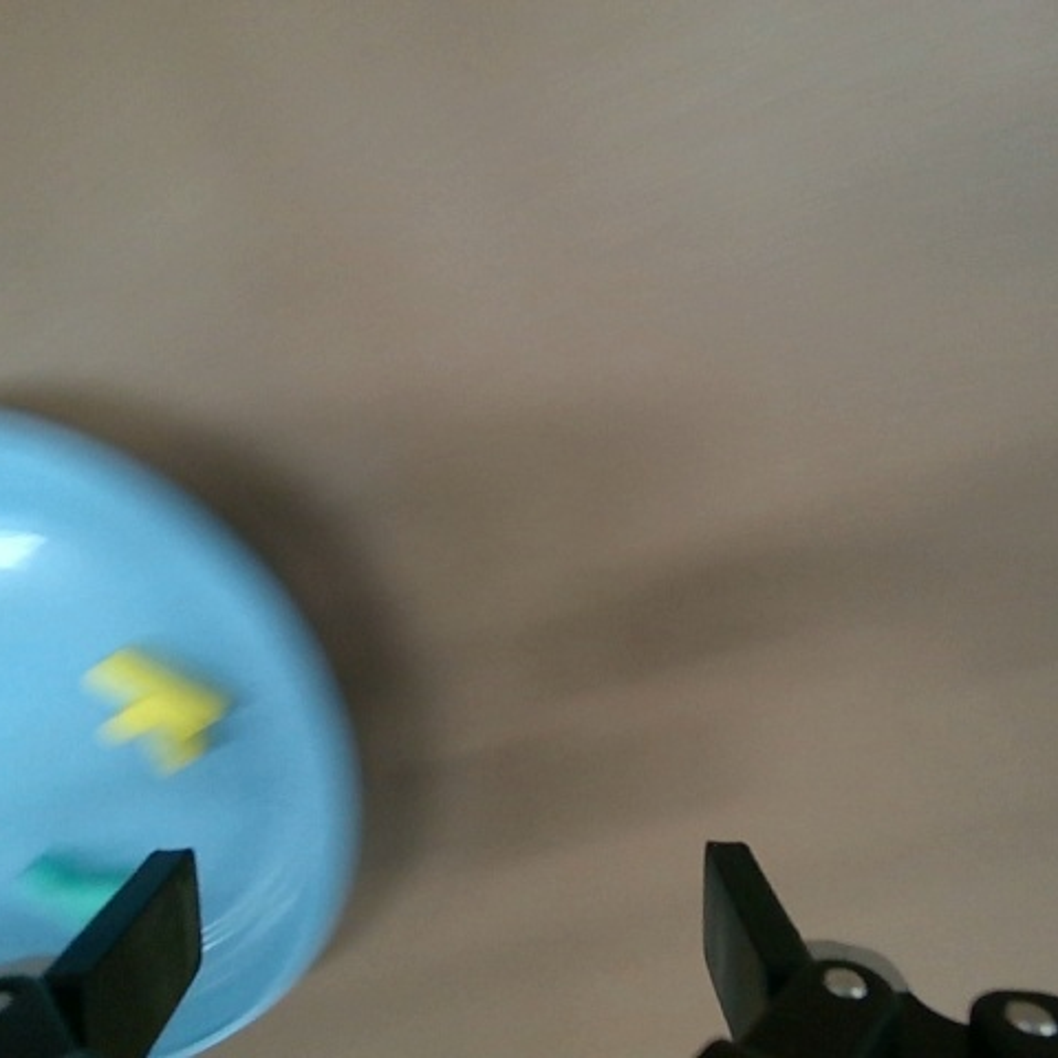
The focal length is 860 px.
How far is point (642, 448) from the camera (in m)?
0.213
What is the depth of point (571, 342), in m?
0.207
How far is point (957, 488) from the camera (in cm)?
21.1
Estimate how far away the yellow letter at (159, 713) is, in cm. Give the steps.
Actual span ≈ 3.7 cm
Edges: (89, 675), (208, 741)
Span in the image = √((208 - 89)² + (741 - 675)²) = 136 px
Depth = focal length · actual span / span in the image = 860 · 3.7 / 136 = 23.4 cm
